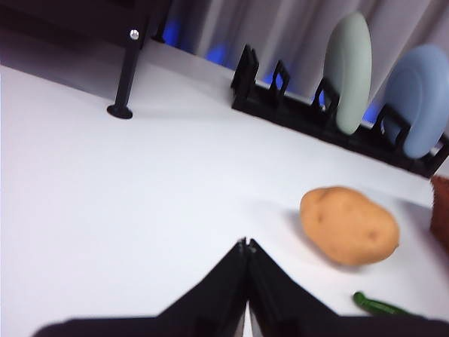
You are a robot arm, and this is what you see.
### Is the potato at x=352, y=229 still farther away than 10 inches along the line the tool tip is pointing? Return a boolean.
false

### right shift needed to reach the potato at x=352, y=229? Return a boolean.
true

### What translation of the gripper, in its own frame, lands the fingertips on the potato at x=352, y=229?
right by 3.5 inches; down by 2.7 inches; forward by 5.7 inches

